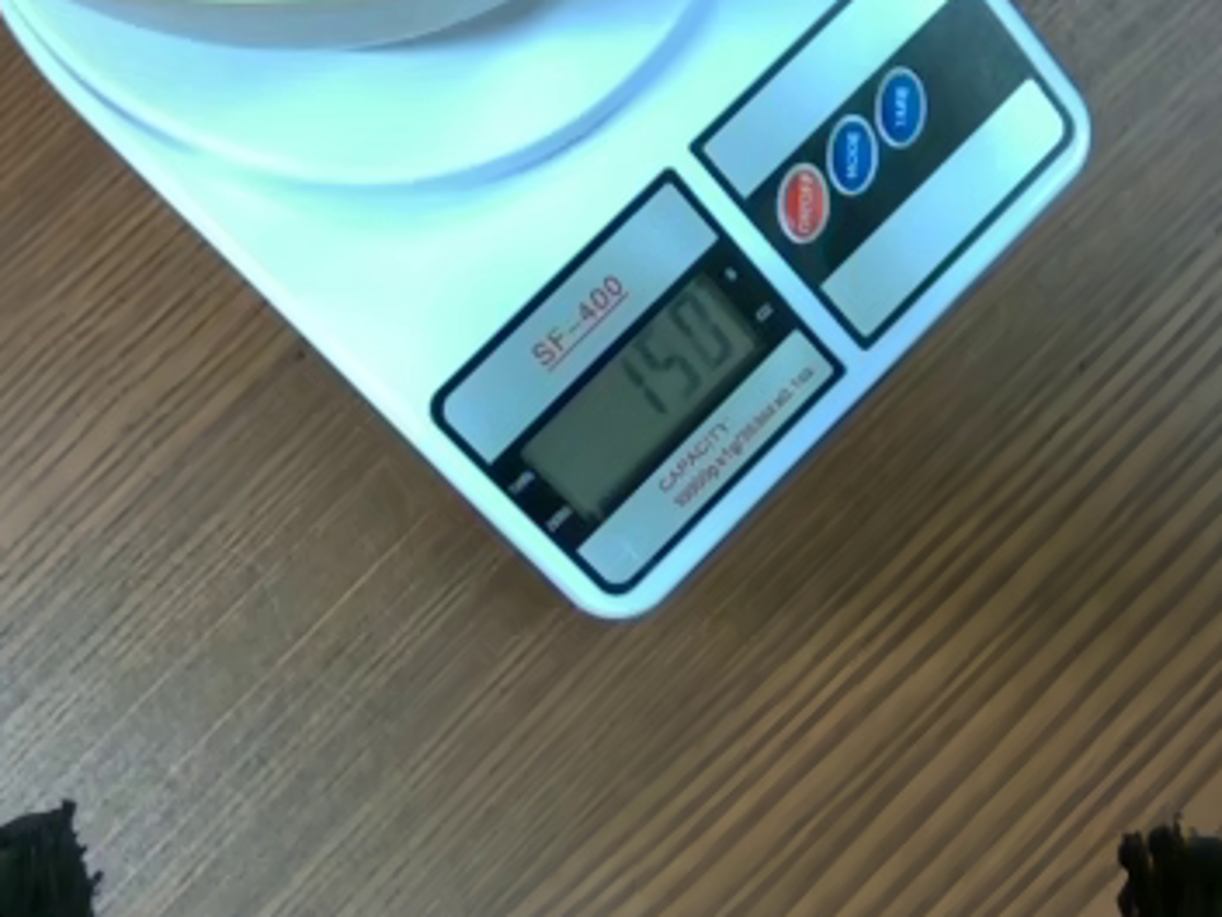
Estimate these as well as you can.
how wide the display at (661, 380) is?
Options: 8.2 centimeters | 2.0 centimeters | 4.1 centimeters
2.0 centimeters
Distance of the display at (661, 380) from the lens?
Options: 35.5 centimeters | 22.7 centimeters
22.7 centimeters
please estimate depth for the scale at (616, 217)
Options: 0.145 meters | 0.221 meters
0.221 meters
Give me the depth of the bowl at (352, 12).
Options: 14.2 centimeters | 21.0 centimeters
14.2 centimeters
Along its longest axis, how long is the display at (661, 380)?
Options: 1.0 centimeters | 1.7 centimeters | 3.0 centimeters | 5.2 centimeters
5.2 centimeters
